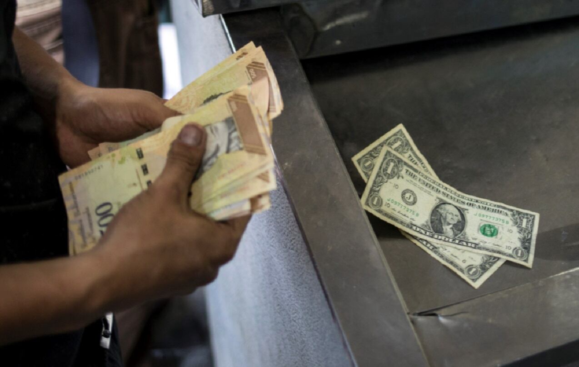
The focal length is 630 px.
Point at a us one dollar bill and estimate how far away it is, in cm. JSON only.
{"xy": [447, 212], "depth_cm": 53.3}
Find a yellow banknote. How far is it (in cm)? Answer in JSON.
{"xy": [149, 160], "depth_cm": 46.6}
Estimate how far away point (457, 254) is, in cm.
50.6
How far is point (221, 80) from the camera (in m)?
0.506
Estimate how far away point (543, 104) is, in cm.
62.3
